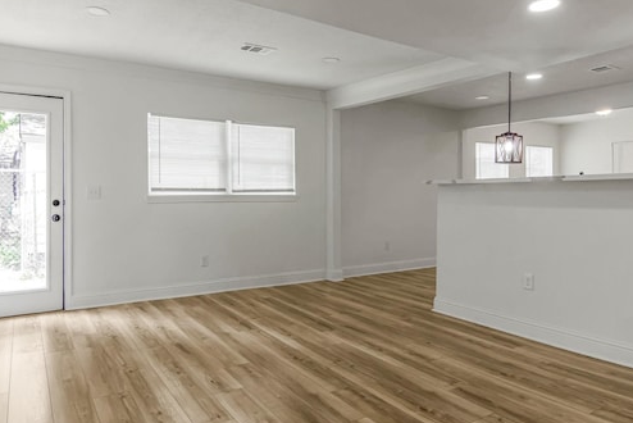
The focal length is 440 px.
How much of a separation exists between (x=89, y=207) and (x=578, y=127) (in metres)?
9.15

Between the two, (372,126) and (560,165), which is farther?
(560,165)

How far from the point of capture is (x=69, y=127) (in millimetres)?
4185

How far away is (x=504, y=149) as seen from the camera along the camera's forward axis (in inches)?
203

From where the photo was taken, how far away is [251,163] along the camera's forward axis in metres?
5.46

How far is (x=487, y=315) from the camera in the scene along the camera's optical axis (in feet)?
13.1

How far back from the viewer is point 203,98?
500cm

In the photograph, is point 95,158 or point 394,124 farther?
point 394,124

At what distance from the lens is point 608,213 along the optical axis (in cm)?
327

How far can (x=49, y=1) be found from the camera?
296cm

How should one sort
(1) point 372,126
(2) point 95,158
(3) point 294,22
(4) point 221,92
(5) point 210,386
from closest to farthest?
(5) point 210,386 < (3) point 294,22 < (2) point 95,158 < (4) point 221,92 < (1) point 372,126

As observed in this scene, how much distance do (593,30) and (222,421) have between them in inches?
145

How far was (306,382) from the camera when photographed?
2.69 metres

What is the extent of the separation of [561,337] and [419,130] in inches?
166

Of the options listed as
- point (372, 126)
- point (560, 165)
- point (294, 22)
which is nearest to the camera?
point (294, 22)

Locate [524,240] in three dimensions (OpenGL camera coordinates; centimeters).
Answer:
(167, -23, -376)

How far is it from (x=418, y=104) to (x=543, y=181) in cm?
366

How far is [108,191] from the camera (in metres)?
4.42

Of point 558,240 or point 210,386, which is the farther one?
point 558,240

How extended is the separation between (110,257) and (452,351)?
11.0 ft

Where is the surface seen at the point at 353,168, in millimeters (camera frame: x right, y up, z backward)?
(506, 614, -6362)

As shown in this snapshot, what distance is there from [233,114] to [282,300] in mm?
2253

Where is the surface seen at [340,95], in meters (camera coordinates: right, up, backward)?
(0.30, 1.51, -5.78)
